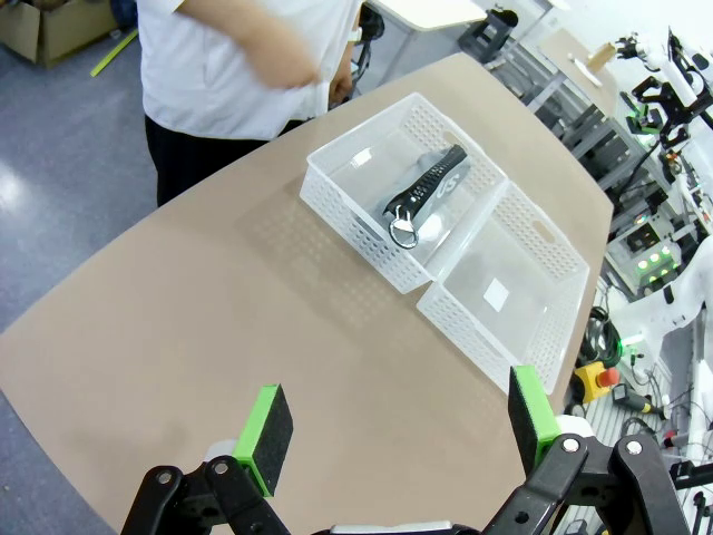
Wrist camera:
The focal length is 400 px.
The segment joining the pouch at 423,193 and pixel 175,26 has a length of 39.6 centimetres.
The pouch at 423,193 has a depth from the camera of 49.8 centimetres.
The camera's distance to pixel 638,482 comes out to 6.8 centimetres.
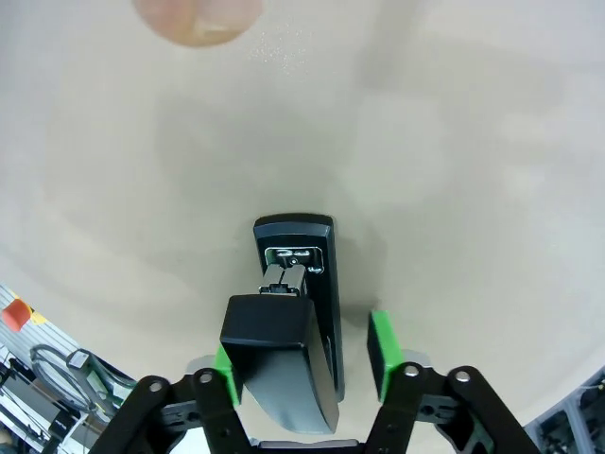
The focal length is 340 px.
The segment joining pixel 174,346 and pixel 497,35 has a length of 23.3 centimetres.
The black stapler at 295,274 has a depth from the camera of 12.9 centimetres.
The camera's distance to pixel 174,346 comes out to 20.1 centimetres.
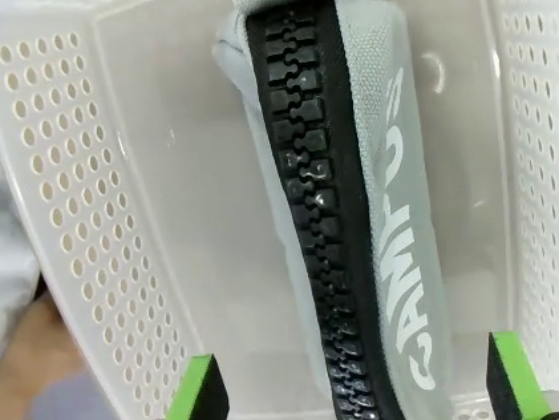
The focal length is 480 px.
The segment joining pixel 505,411 and the black zip at 311,202 has a length of 7.8 centimetres.
Pixel 146,403 has a depth from the camera of 22.7 centimetres.
The camera's distance to pixel 409,388 comes out to 16.5 centimetres.
